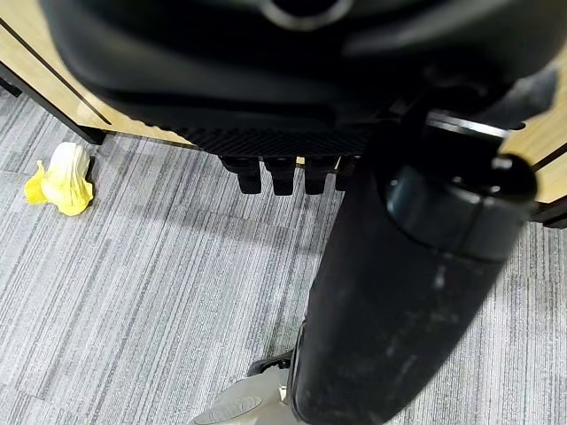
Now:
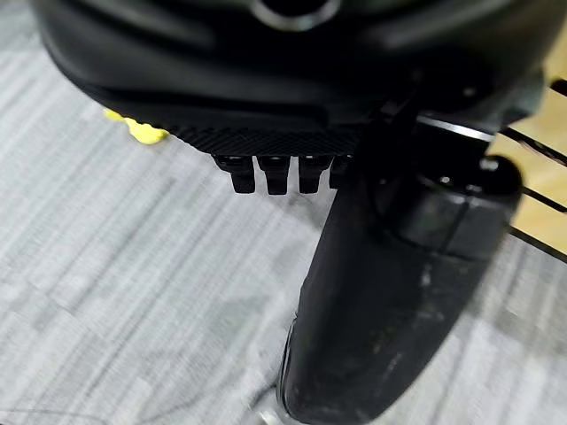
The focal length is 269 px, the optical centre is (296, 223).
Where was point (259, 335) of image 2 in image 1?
[226, 364]
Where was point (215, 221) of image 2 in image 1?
[158, 267]
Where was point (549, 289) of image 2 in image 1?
hidden
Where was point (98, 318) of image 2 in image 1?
[69, 397]
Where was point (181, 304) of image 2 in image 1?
[144, 359]
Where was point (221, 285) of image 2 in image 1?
[178, 328]
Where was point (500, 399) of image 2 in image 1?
[473, 351]
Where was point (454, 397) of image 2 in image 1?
hidden
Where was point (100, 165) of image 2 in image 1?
[37, 248]
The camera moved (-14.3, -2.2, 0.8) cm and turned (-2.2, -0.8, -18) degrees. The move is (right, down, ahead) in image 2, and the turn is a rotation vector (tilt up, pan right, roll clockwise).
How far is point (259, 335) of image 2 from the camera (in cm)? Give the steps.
Same point in image 1: (226, 364)
Lens distortion: small
Corrected for the turn = (226, 364) rotated by (2.2, 0.8, 18) degrees = (193, 324)
Shift in x = 193 − 259 = -66 px
Pixels from centre = 193 − 296 = -103 px
Depth = (focal length × move right − pixels from centre × move ahead) / shift = (269 × (-14.3) − (-103) × 0.8) / (-66) = (-3846.7 − (-82.4)) / (-66) = -3764.3 / (-66) = 57.0 cm
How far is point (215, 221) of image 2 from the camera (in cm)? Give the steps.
Same point in image 1: (158, 267)
Lens distortion: small
Corrected for the turn = (158, 267) rotated by (2.2, 0.8, 18) degrees = (158, 213)
Shift in x = 158 − 215 = -57 px
Pixels from centre = 158 − 296 = -138 px
Depth = (focal length × move right − pixels from centre × move ahead) / shift = (269 × (-14.3) − (-138) × 0.8) / (-57) = (-3846.7 − (-110.4)) / (-57) = -3736.3 / (-57) = 65.5 cm
